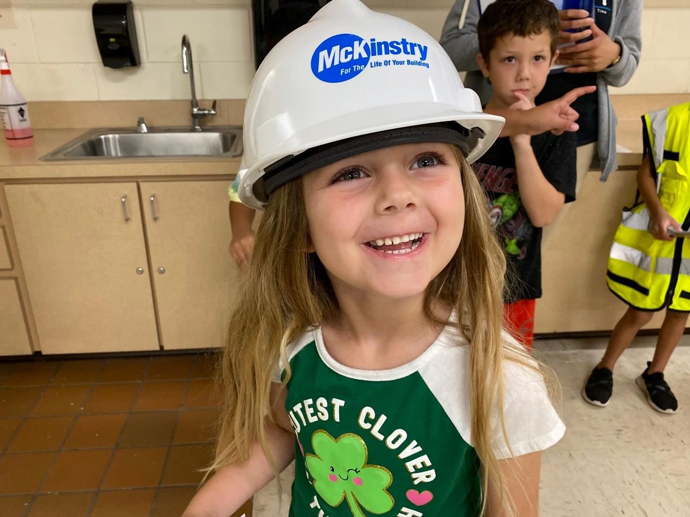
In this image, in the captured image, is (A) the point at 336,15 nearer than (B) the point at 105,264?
Yes

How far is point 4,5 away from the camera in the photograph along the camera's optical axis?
7.22 ft

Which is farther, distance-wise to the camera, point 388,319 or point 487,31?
point 487,31

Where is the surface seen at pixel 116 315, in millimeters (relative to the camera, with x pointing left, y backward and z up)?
(911, -2168, -228)

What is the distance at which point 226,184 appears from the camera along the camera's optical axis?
197cm

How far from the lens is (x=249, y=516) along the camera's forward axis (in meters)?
1.61

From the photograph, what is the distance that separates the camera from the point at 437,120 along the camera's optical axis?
0.60m

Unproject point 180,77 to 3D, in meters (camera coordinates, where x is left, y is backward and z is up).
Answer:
(0.71, -2.34, 0.78)

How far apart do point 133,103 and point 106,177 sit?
0.59 meters

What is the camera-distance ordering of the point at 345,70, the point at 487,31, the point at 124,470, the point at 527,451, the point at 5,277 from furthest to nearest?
the point at 5,277, the point at 124,470, the point at 487,31, the point at 527,451, the point at 345,70

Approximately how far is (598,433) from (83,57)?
8.15 ft

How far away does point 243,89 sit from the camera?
238 centimetres

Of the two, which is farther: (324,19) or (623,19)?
(623,19)

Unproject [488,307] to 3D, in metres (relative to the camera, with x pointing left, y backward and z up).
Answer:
(-0.20, -0.77, -0.07)

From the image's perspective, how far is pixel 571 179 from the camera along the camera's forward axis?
4.62 ft

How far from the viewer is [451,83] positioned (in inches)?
25.7

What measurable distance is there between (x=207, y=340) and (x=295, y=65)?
1.80 meters

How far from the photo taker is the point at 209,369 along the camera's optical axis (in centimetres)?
227

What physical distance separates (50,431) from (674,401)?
7.29 feet

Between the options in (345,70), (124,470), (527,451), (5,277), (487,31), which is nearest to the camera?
(345,70)

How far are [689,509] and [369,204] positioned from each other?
1561 mm

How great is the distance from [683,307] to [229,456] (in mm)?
1658

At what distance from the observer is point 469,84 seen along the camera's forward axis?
166 cm
